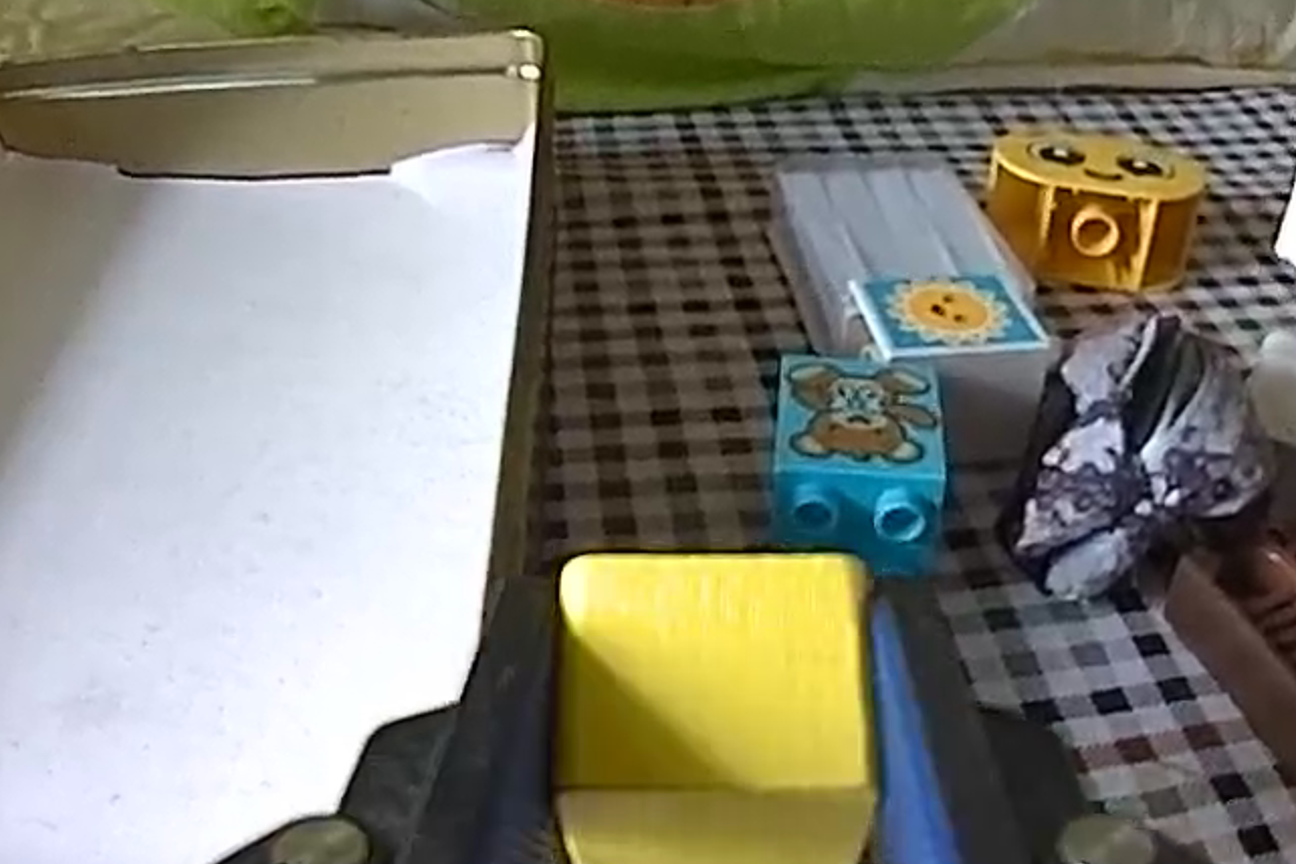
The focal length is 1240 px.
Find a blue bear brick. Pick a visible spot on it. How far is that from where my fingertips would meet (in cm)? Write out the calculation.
Where the fingertips would meet: at (705, 623), depth ≈ 13.1 cm
Blue bear brick: at (850, 459), depth ≈ 21.8 cm
Ahead = object depth − fingertip depth = 21.8 − 13.1 = 8.7 cm
Right of the fingertips ≈ 2.6 cm
Down from the fingertips ≈ -0.7 cm
Straight-line distance = √(ahead² + right² + down²) = √(8.7² + 2.6² + (-0.7)²) = 9.1 cm
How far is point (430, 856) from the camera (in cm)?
7.7
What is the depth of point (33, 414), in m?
0.258
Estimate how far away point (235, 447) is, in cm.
25.3
